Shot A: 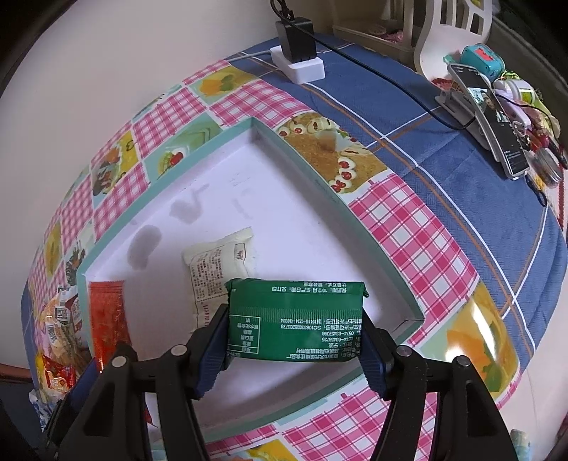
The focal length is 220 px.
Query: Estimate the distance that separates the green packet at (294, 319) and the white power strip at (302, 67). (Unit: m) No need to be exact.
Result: About 0.30 meters.
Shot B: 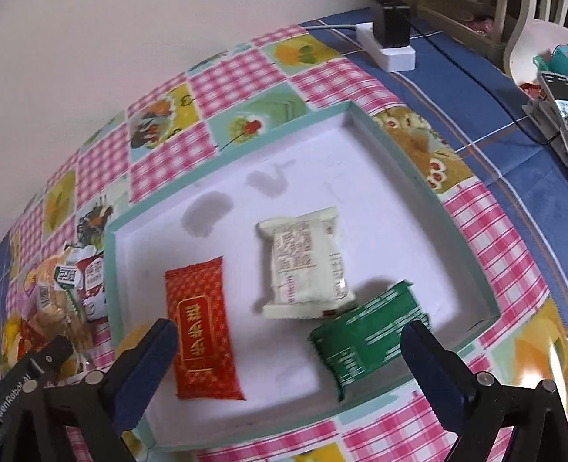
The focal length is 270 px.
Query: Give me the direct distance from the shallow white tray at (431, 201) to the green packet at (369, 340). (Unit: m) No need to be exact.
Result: Approximately 0.11 meters.
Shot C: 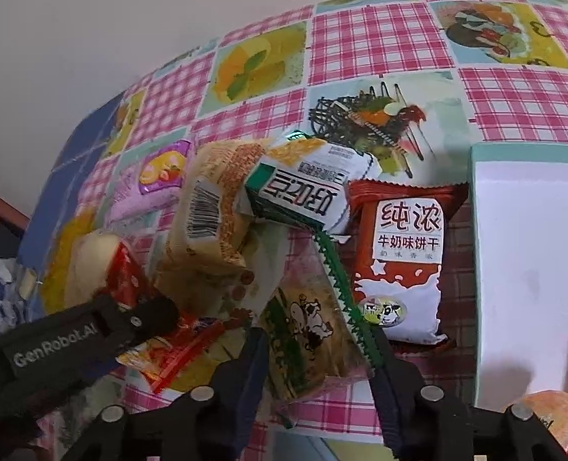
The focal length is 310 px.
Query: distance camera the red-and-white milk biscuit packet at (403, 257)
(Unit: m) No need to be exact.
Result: Somewhere near 0.13 meters.
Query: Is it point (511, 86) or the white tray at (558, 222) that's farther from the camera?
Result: That would be point (511, 86).
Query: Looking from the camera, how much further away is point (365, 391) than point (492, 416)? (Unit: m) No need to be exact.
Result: Point (365, 391) sits 0.07 meters further back.
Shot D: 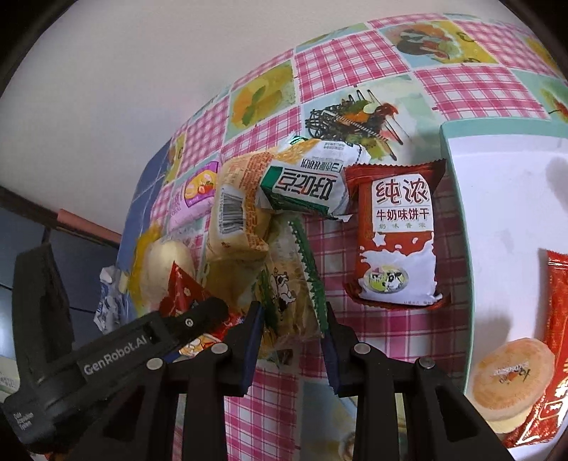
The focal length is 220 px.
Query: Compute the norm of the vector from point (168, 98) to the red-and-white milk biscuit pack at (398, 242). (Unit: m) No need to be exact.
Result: roughly 0.50 meters
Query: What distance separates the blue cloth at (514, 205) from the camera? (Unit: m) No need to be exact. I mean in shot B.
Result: It's about 0.18 meters away.
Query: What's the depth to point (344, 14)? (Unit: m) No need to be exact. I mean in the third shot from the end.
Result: The depth is 0.39 meters.
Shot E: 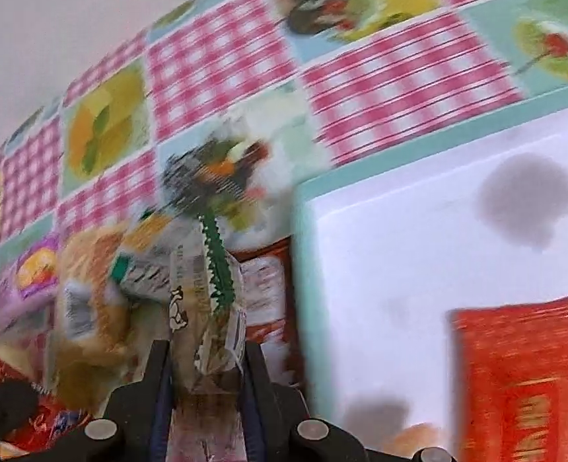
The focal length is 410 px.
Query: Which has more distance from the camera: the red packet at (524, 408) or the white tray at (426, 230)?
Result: The white tray, by depth.
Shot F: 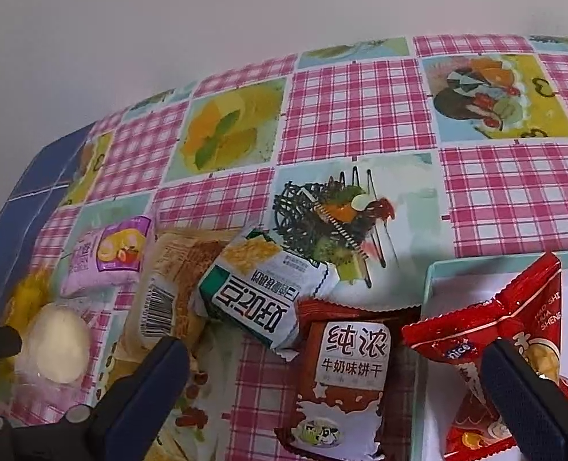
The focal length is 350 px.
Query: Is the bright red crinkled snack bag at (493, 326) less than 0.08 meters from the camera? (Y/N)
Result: N
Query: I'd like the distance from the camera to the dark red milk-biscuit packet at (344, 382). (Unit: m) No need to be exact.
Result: 0.14 meters or so.
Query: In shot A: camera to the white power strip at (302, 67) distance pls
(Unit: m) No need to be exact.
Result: 0.22 meters, roughly.
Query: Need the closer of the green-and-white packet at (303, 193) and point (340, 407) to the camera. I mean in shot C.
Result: Point (340, 407).
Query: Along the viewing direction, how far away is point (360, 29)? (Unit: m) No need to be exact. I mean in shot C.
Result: It's 0.25 meters away.
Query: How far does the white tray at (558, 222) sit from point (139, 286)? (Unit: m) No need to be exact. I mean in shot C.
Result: 0.23 meters
